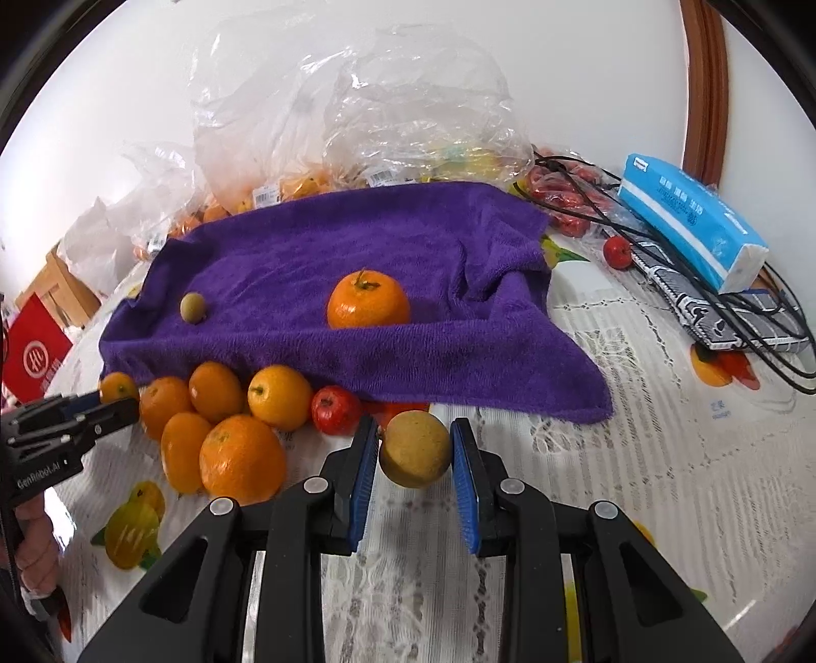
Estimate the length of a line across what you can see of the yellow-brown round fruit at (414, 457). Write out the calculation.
Physical span ≈ 2.9 cm
Endpoints: (412, 488), (419, 410)
Span in pixels = √((419 - 412)² + (488 - 410)²) = 78 px
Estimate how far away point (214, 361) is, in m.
0.150
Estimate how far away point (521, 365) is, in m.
0.131
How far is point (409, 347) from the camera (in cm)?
13.4
